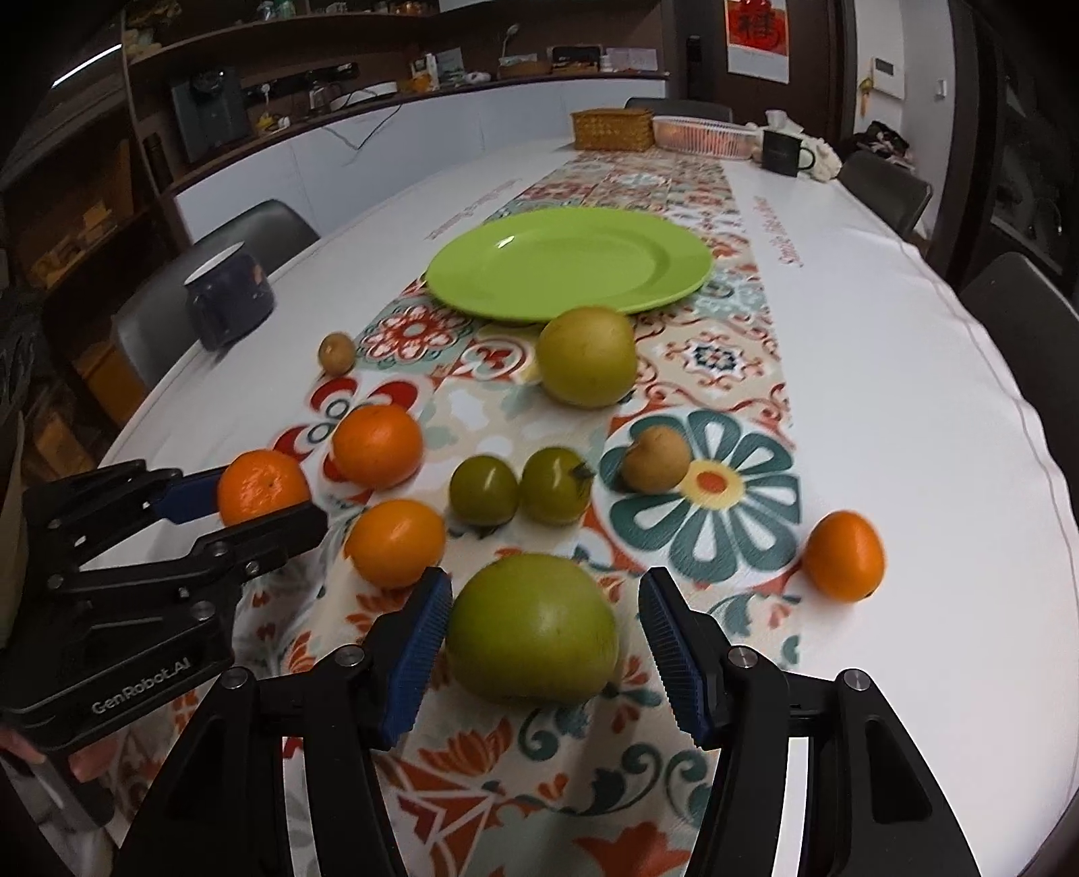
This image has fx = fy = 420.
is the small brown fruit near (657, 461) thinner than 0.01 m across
no
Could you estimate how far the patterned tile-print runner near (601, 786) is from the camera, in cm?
approx. 10.3 cm
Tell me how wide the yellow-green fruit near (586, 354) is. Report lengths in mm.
approx. 45 mm
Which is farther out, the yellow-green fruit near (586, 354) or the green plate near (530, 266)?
the green plate
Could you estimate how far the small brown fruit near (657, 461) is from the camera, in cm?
approx. 15.5 cm
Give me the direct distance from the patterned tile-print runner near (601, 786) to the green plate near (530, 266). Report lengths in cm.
approx. 33.4 cm
